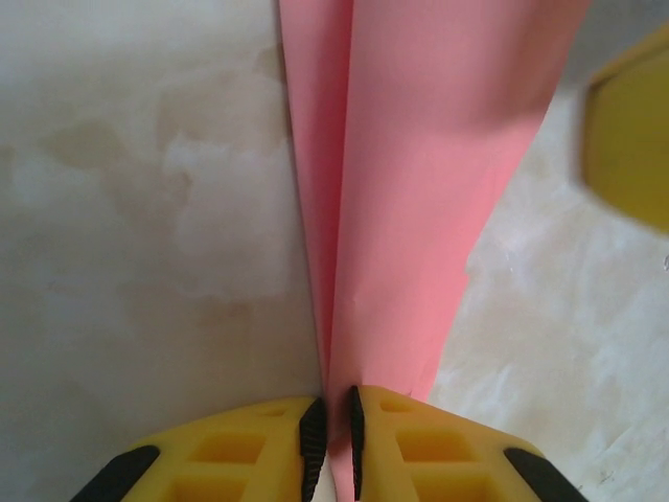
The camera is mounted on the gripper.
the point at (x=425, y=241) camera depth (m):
0.09
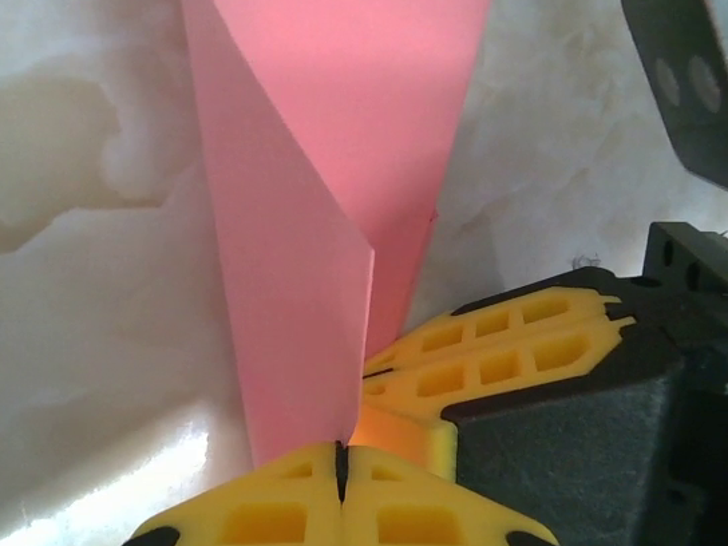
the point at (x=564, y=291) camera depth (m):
0.12
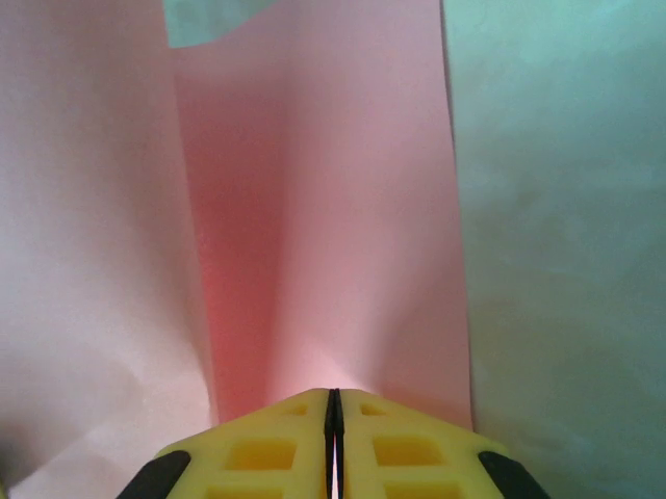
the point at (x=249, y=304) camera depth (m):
0.13
